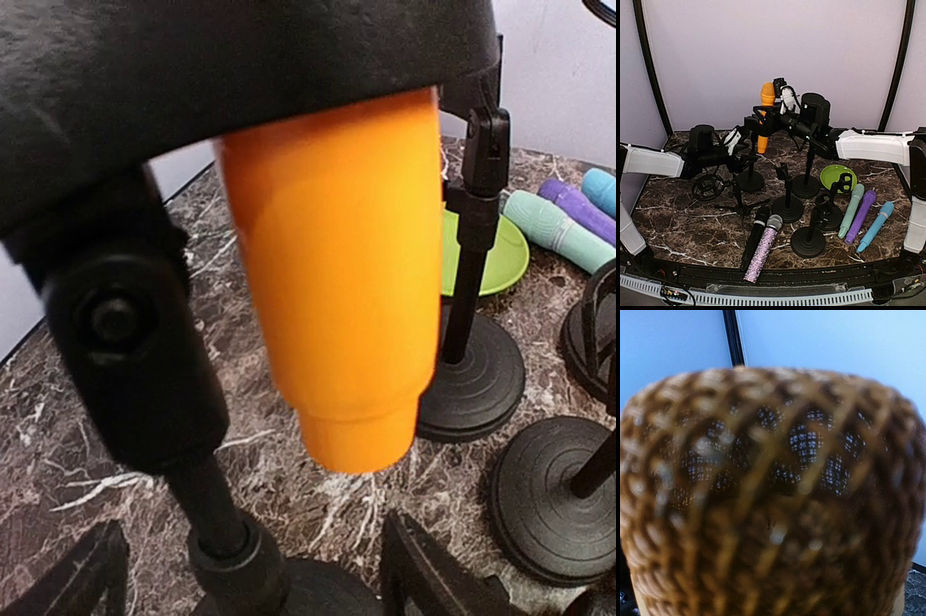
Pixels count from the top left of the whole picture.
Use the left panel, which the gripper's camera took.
am i left of the orange handle at (x=344, y=282) Answer: Yes.
Which way, up or down in the wrist camera picture, should the jaws move so they point straight at the stand at (x=216, y=507)? Answer: up
distance left right from fingers to the stand at (x=216, y=507)? (Unit: centimeters) Number only. Use signs: + is right. Answer: -0.8
Up or down, in the image from the gripper's camera, to point the fingers at the orange handle at (x=344, y=282)? Answer: up
